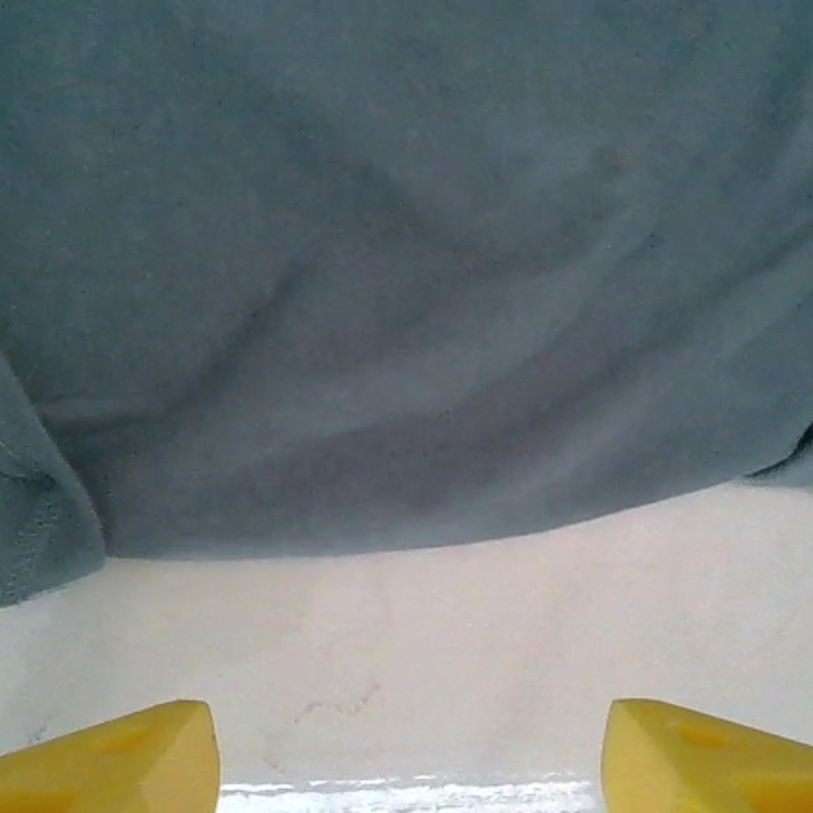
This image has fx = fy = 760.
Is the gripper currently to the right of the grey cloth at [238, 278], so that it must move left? yes
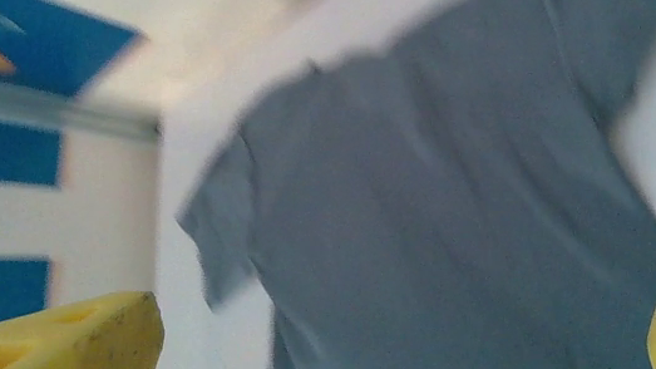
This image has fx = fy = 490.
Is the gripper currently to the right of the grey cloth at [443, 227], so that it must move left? no
